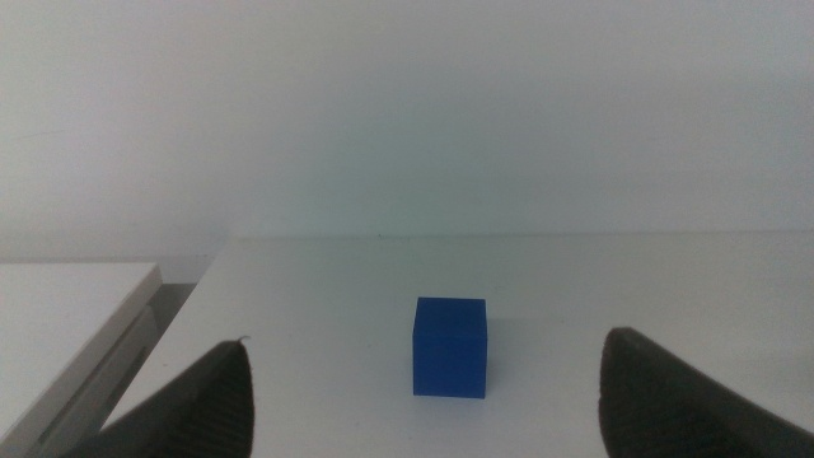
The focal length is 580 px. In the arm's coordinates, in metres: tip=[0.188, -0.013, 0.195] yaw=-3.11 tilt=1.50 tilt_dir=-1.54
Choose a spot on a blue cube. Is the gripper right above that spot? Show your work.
Blue cube: at (450, 346)
Spot straight below the gripper: below the picture
Error right in the picture ≈ 0.030 m
Error up in the picture ≈ 0.219 m
Picture right, in the arm's axes = (cos(yaw), sin(yaw)) = (cos(-3.11), sin(-3.11)) = (-1.000, -0.032)
Picture up, in the arm's axes = (-sin(yaw), cos(yaw)) = (0.032, -1.000)
Move = error right * picture right + error up * picture up = 0.030 * (-1.000, -0.032) + 0.219 * (0.032, -1.000) = (-0.023, -0.220) m
Goal = tip + move = (0.188, -0.013) + (-0.023, -0.220) = (0.165, -0.233) m
Distance to move = sqrt((-0.023)^2 + (-0.220)^2) = 0.221 m
Lined up (within 0.02 m)? 0.221 >= 0.02, so no
